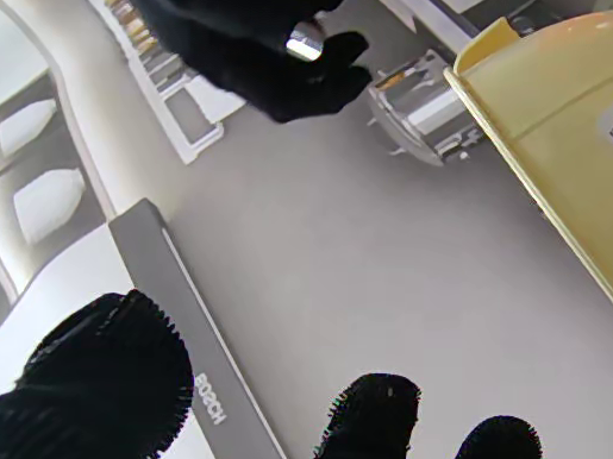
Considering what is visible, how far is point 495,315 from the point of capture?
1.596ft

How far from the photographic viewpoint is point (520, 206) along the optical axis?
0.52m

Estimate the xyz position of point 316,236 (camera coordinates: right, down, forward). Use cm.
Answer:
(1.0, 0.7, 58.6)

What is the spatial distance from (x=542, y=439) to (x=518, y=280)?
0.416 ft

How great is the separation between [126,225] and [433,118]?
31.5cm

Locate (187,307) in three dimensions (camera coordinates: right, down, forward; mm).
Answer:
(-103, 71, 598)

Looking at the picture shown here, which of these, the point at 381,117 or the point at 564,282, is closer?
the point at 564,282

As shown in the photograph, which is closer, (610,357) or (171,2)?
(171,2)

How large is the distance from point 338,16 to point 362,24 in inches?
1.45

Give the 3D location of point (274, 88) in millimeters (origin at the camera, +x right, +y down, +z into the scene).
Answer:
(-16, -76, 379)

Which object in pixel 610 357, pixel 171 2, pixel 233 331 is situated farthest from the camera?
pixel 233 331

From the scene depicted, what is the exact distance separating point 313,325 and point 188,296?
5.00 inches

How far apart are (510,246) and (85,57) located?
58.2 cm

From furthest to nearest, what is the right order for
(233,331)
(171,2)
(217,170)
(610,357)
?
(217,170), (233,331), (610,357), (171,2)

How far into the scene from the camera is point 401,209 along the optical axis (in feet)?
1.86

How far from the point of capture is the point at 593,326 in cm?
45.3

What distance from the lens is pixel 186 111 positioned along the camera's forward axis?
0.73 m

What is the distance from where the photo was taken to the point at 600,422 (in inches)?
16.45

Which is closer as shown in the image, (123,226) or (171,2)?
(171,2)

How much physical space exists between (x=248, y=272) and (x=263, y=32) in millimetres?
293

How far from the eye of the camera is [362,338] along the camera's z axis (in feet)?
1.71

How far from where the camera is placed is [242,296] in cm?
58.5

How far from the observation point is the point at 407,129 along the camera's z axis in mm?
603
